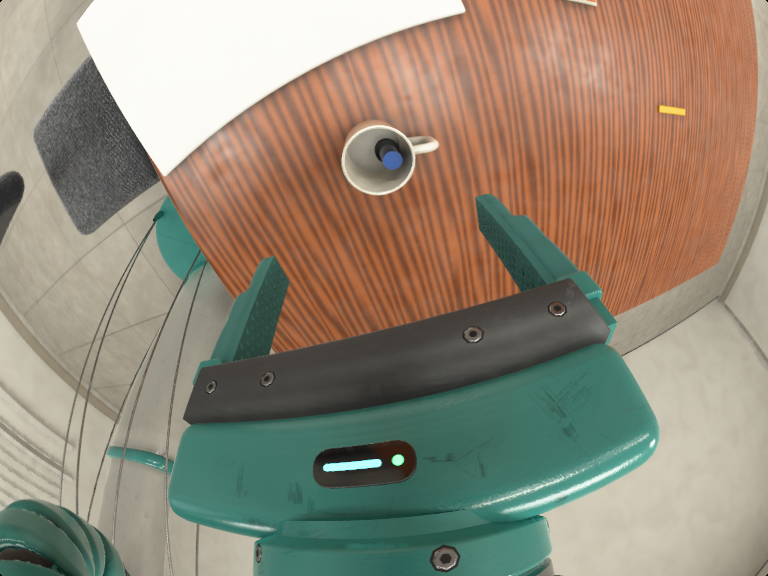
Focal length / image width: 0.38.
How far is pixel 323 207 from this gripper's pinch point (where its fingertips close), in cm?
28.6

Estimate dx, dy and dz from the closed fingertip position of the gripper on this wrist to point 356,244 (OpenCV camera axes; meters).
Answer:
(-0.039, -0.044, 0.303)

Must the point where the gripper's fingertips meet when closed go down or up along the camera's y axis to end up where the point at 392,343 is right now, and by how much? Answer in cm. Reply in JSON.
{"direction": "down", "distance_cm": 3.8}

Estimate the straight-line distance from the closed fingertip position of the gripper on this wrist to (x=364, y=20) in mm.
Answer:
306

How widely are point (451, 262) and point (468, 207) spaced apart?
10.6 cm

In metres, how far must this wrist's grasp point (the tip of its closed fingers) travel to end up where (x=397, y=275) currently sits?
0.352

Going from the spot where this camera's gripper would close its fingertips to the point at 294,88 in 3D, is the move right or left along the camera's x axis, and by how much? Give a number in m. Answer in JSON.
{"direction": "left", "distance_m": 0.109}

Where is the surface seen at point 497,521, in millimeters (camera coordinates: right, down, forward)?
(18, 37, 32)

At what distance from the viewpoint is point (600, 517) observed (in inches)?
56.76

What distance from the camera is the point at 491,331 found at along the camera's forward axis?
59mm

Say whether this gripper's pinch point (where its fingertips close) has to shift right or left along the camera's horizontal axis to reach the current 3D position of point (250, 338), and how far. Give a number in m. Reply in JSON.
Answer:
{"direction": "left", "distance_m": 0.051}

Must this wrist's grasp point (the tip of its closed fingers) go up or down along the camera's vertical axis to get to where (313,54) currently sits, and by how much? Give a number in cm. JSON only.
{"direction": "up", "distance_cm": 25.5}

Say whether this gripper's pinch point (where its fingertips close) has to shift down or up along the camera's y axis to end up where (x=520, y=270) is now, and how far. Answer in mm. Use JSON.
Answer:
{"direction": "down", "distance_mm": 19}

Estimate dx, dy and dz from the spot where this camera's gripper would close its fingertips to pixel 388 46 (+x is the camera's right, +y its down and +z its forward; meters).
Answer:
(0.010, -0.276, 0.121)

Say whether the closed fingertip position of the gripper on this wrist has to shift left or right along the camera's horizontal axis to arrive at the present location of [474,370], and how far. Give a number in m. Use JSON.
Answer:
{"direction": "right", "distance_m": 0.022}

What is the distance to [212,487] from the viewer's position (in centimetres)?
4.4

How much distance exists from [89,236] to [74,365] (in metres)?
2.074

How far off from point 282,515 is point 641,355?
3971 millimetres

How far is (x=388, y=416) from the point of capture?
5.0cm

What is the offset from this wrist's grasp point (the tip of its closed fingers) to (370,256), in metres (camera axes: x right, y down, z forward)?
(-0.018, -0.026, 0.320)
